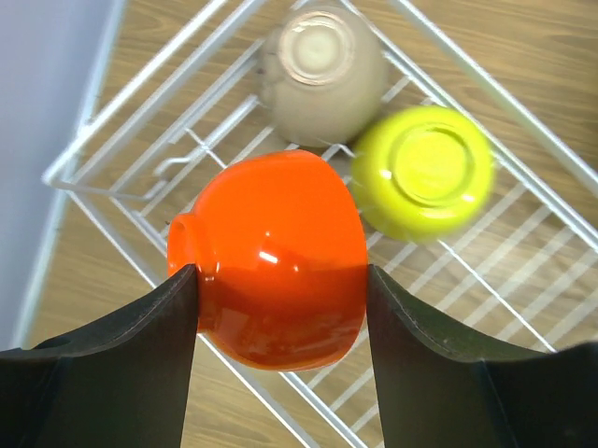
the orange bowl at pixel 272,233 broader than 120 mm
Nope.

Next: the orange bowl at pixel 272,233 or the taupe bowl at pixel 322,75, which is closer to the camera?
The orange bowl is closer.

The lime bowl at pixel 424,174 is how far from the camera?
It's about 258 mm away.

